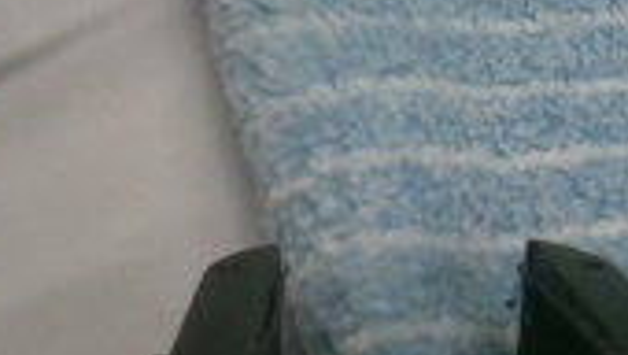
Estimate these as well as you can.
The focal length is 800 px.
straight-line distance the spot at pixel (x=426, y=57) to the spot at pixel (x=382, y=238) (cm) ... 3.5
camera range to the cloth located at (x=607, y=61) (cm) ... 13.6
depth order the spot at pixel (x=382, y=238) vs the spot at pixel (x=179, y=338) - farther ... spot at pixel (x=382, y=238)
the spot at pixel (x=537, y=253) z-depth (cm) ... 9.0
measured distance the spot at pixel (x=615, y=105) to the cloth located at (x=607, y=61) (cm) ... 0.9
